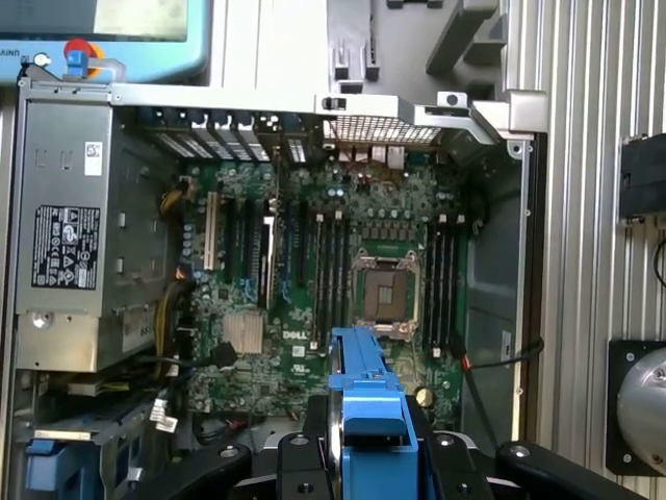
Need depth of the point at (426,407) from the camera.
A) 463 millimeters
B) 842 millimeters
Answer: A
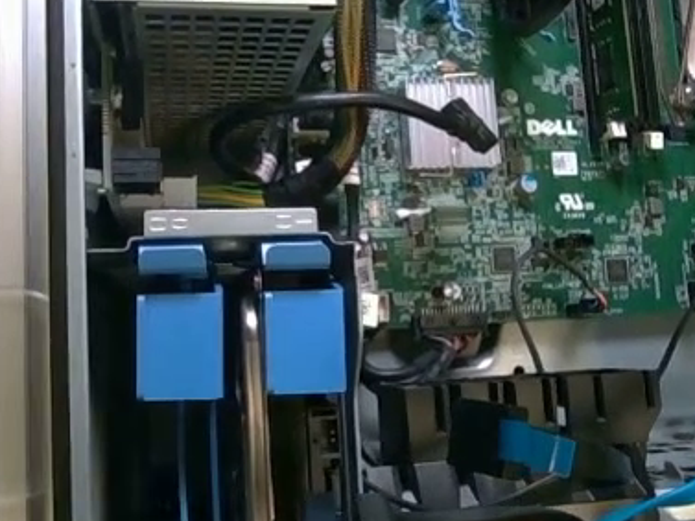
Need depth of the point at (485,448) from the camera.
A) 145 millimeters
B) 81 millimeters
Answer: A
